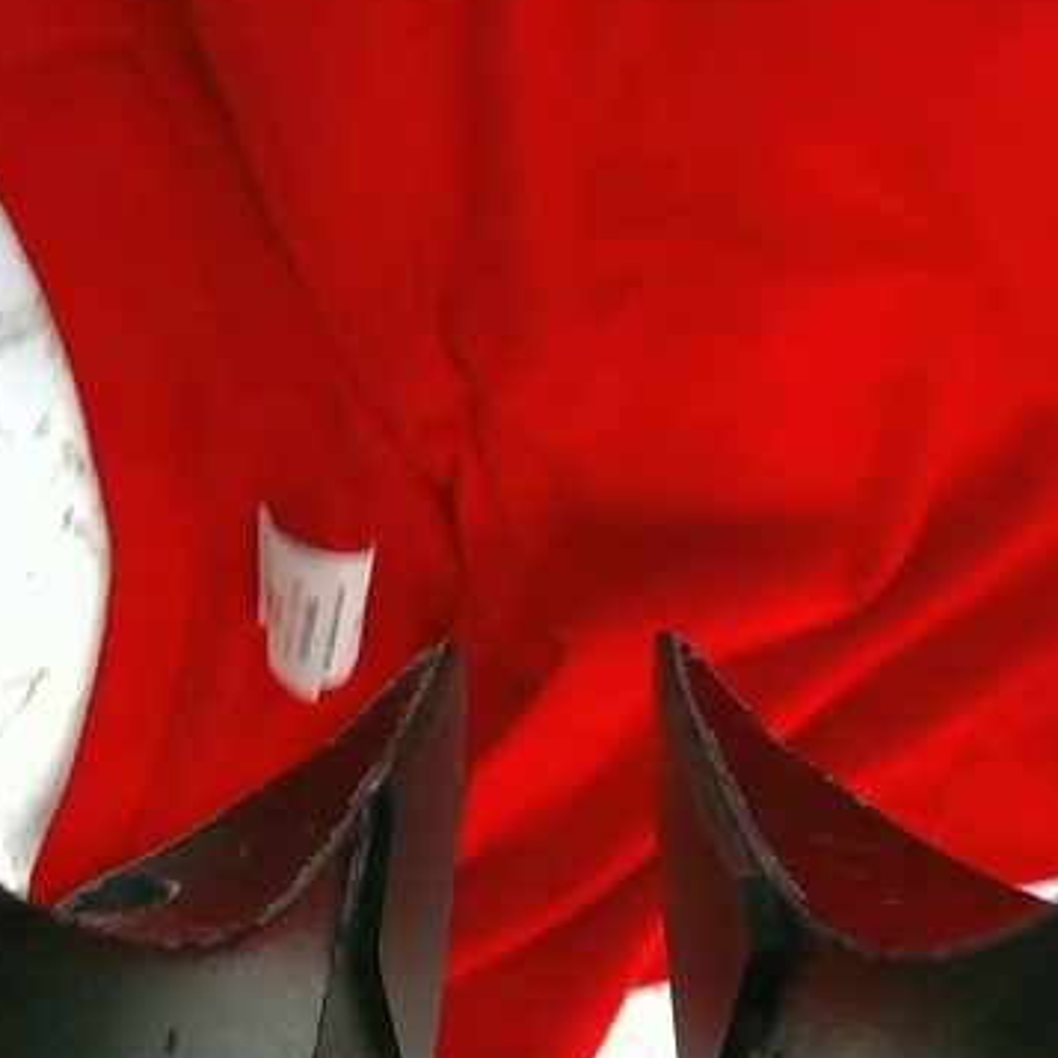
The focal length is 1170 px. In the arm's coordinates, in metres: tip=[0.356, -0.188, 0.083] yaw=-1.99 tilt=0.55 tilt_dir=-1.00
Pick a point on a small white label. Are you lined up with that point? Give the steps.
Small white label: at (315, 591)
Going straight down, the gripper lands at: (447, 507)
Error right in the image ≈ -0.024 m
Error up in the image ≈ -0.008 m
Image right, in the arm's axes = (cos(yaw), sin(yaw)) = (cos(-1.99), sin(-1.99)) = (-0.407, -0.913)
Image up, in the arm's axes = (-sin(yaw), cos(yaw)) = (0.913, -0.407)
Move = error right * image right + error up * image up = -0.024 * (-0.407, -0.913) + (-0.008) * (0.913, -0.407) = (0.002, 0.025) m
Goal = tip + move = (0.356, -0.188) + (0.002, 0.025) = (0.358, -0.163) m
Distance to move = sqrt(0.002^2 + 0.025^2) = 0.025 m
Lined up (within 0.02 m)? 0.025 >= 0.02, so no
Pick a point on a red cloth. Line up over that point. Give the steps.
Red cloth: at (914, 271)
Going straight down, the gripper lands at: (447, 507)
Error right in the image ≈ 0.087 m
Error up in the image ≈ 0.036 m
Image right, in the arm's axes = (cos(yaw), sin(yaw)) = (cos(-1.99), sin(-1.99)) = (-0.407, -0.913)
Image up, in the arm's axes = (-sin(yaw), cos(yaw)) = (0.913, -0.407)
Move = error right * image right + error up * image up = 0.087 * (-0.407, -0.913) + 0.036 * (0.913, -0.407) = (-0.003, -0.094) m
Goal = tip + move = (0.356, -0.188) + (-0.003, -0.094) = (0.353, -0.282) m
Distance to move = sqrt((-0.003)^2 + (-0.094)^2) = 0.094 m
Already lined up (within 0.02 m)? 0.094 >= 0.02, so no
